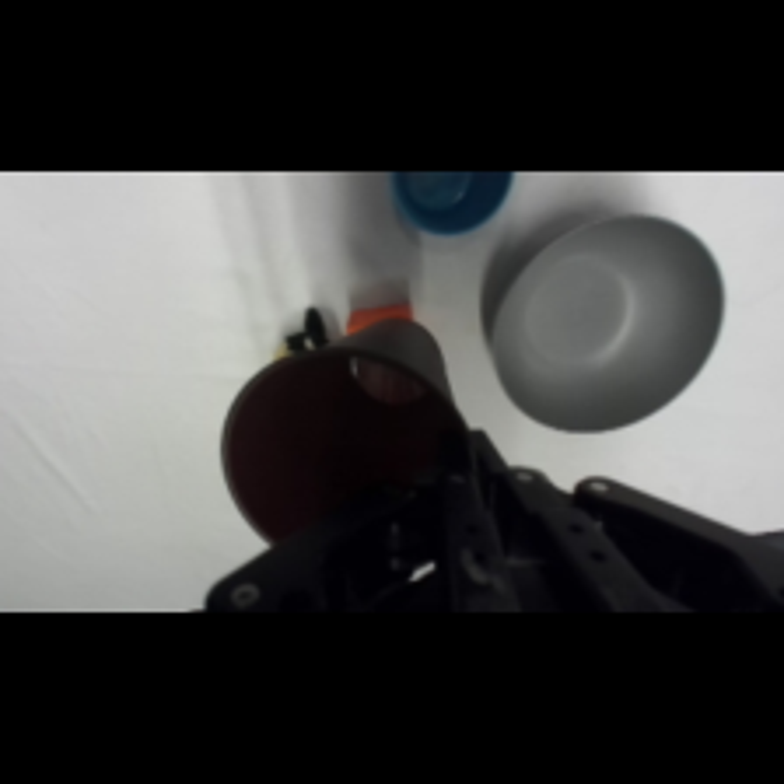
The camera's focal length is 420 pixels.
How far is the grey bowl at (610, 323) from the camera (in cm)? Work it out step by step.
Real size ~ 15.9 cm
Opposite edges: (540, 253), (676, 389)
Apparent size = sqrt((676 - 540)**2 + (389 - 253)**2) = 192 px
Distance from the camera = focal length * real size / apparent size = 420 * 15.9 / 192 = 34.8 cm
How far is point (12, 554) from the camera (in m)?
0.49
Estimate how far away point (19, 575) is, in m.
0.50
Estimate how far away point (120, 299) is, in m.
0.38
